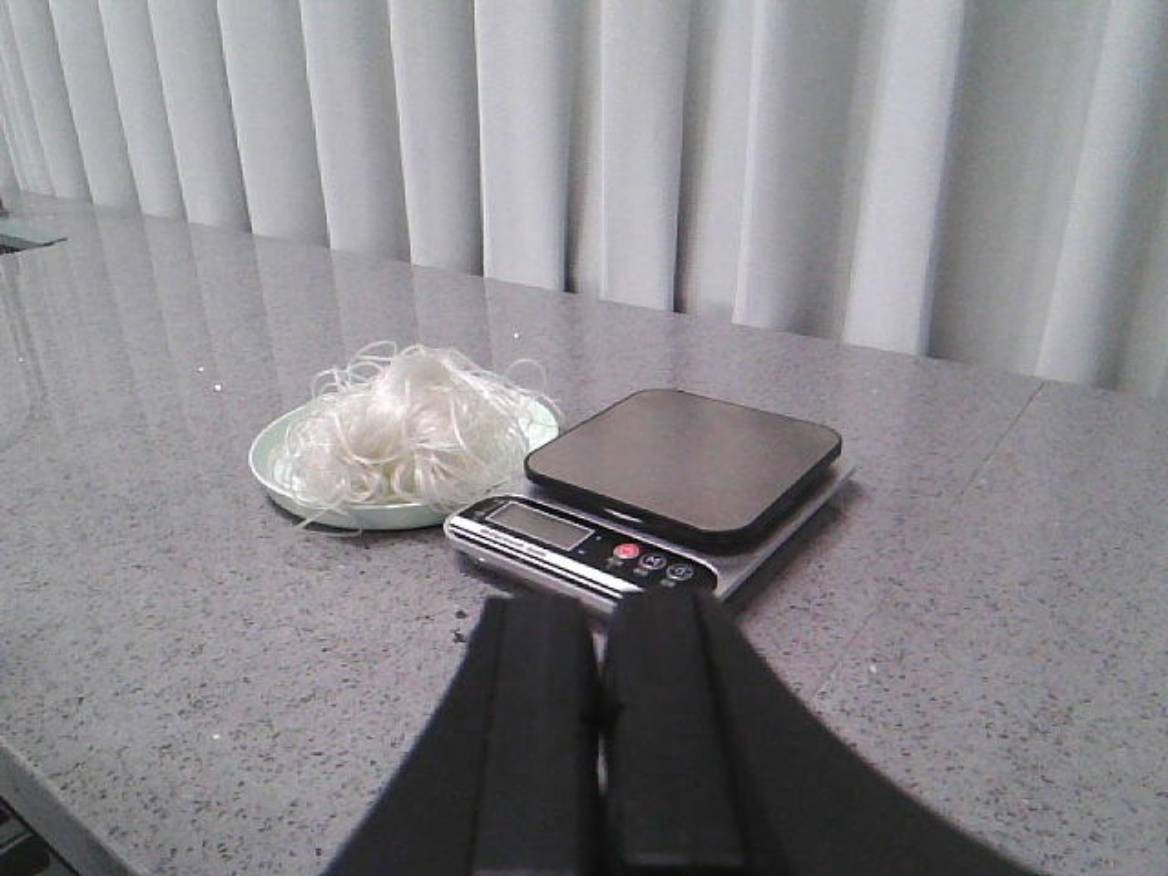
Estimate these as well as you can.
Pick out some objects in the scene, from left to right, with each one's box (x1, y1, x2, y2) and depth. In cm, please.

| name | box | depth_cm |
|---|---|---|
| pale green plate | [248, 402, 558, 529] | 47.9 |
| white rice noodle bundle | [272, 341, 557, 511] | 47.8 |
| black digital kitchen scale | [445, 391, 852, 613] | 45.6 |

